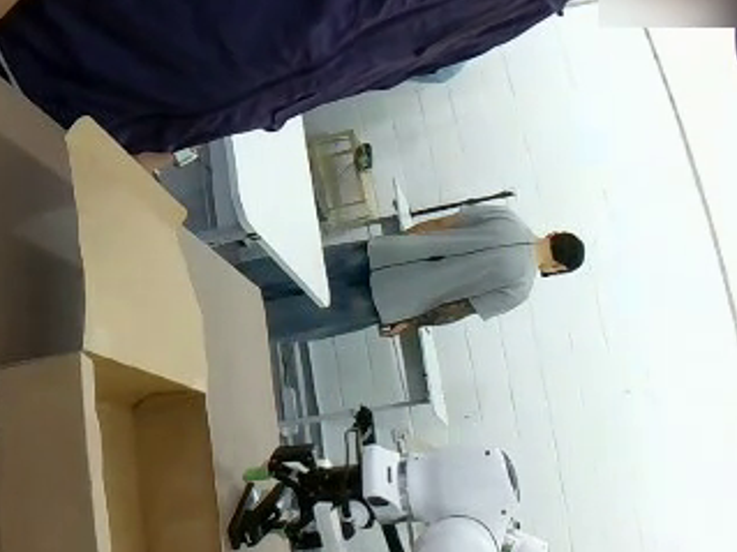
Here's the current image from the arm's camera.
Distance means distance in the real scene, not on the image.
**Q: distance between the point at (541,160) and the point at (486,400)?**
About 1.39 m, straight-line.

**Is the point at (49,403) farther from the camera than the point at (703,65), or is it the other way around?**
It would be the point at (703,65).

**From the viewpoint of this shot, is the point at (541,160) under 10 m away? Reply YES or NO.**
YES

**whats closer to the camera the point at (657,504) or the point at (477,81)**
The point at (657,504) is closest.

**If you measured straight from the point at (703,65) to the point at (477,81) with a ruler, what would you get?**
About 1.37 m apart.

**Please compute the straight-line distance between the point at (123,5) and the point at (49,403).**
Close to 0.40 m.

